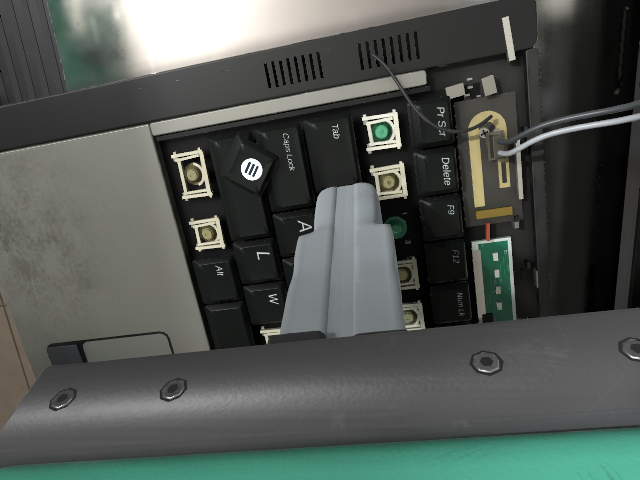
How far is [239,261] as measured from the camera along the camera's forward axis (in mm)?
189

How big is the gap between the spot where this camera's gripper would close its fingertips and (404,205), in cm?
2.8

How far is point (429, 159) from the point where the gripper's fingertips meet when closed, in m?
0.034

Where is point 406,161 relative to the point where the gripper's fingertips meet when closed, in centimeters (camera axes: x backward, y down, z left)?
(-1.2, -1.9, -2.2)

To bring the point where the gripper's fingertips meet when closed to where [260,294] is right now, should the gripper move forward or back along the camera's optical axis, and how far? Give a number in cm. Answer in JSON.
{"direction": "forward", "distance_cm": 2.7}

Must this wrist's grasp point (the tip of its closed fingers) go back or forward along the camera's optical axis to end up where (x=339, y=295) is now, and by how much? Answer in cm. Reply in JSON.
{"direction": "back", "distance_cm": 5.4}

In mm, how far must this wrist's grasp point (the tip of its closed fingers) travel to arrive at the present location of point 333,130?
30

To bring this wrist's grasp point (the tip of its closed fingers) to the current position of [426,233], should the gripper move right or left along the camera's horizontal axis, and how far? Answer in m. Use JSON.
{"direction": "right", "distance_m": 0.030}

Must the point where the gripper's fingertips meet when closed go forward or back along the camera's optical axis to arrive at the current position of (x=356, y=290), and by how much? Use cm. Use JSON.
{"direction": "back", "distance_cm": 5.6}

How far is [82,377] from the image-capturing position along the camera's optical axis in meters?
0.084

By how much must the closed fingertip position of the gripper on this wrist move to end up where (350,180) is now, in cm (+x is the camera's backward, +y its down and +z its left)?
(-0.9, -1.2, -0.1)

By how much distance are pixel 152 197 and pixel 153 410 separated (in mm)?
128

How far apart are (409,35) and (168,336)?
157 millimetres

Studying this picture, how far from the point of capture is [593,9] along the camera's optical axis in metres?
0.174

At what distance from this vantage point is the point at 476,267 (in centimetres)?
18.2

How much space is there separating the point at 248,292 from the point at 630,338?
0.479 ft

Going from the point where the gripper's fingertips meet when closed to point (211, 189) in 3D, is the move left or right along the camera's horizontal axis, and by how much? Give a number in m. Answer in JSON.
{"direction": "left", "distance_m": 0.054}

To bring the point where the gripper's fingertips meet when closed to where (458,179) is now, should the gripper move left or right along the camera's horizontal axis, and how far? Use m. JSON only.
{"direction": "right", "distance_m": 0.042}

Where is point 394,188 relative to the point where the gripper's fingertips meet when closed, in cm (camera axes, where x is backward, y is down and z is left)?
(-1.5, -0.9, -1.8)

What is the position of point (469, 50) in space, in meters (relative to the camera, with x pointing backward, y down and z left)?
(-0.159, -0.065, -0.051)
